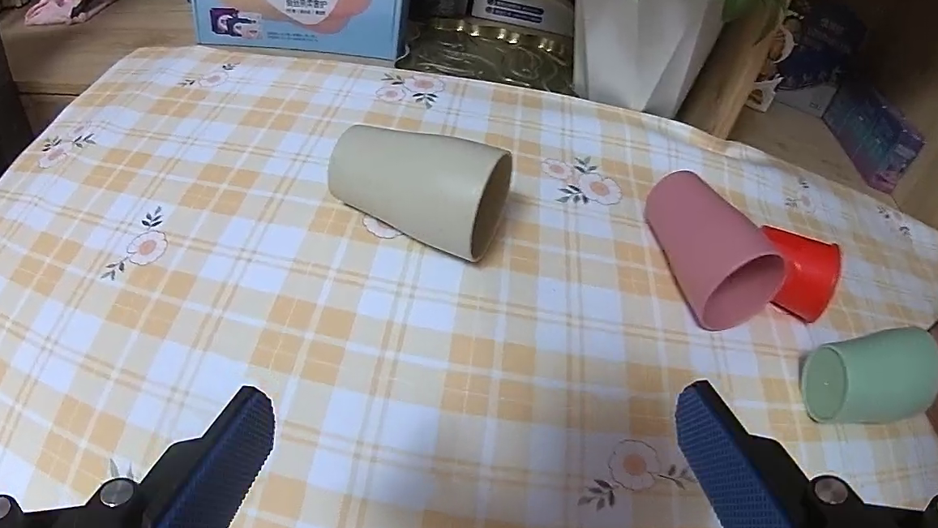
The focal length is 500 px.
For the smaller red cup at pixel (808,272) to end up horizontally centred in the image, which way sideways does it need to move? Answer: Left
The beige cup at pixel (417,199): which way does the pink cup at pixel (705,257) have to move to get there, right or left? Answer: Left
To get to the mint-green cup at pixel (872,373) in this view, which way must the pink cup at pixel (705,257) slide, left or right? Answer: Right
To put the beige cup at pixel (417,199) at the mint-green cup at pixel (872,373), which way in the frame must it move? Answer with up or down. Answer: Down
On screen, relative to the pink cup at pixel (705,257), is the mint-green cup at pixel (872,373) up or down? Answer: Down
